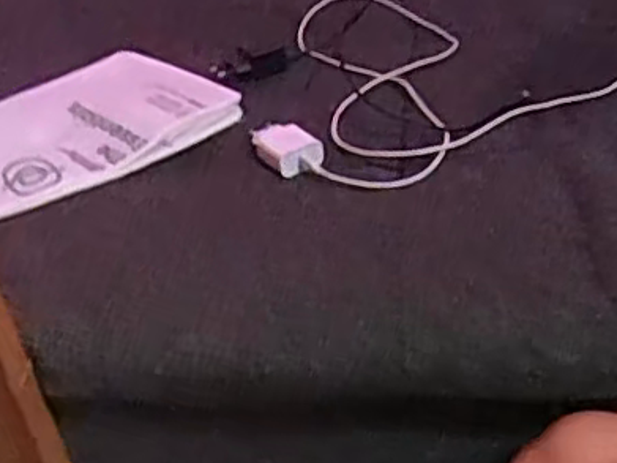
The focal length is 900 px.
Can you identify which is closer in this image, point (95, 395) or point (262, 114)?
point (95, 395)

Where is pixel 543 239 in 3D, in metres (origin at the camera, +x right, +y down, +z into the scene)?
(0.175, 0.006, 0.657)

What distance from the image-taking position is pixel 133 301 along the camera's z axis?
63.3cm

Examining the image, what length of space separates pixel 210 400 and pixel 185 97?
379mm

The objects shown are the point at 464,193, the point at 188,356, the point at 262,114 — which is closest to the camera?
the point at 188,356

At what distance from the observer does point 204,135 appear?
864mm

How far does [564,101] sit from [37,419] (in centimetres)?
54.2

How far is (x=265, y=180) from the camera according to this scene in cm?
78.7

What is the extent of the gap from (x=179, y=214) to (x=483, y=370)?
27.4cm

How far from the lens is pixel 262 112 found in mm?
892

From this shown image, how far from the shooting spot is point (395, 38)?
110.2 centimetres

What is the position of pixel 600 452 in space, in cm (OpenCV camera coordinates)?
(18.3, 13.9, 55.2)

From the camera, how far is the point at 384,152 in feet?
2.607

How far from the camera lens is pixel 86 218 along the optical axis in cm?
71.8

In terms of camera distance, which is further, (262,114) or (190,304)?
(262,114)

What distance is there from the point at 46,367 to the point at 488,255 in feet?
1.048

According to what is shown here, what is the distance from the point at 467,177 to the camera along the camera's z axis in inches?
29.06

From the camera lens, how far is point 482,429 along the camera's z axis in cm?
63.0

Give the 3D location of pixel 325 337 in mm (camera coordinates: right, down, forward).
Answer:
(12, 72, 614)

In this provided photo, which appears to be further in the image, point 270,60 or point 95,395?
point 270,60

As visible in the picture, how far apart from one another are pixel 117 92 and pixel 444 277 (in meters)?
0.447

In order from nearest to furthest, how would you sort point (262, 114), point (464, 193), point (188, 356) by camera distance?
point (188, 356) → point (464, 193) → point (262, 114)

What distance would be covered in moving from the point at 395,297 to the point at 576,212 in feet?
0.551
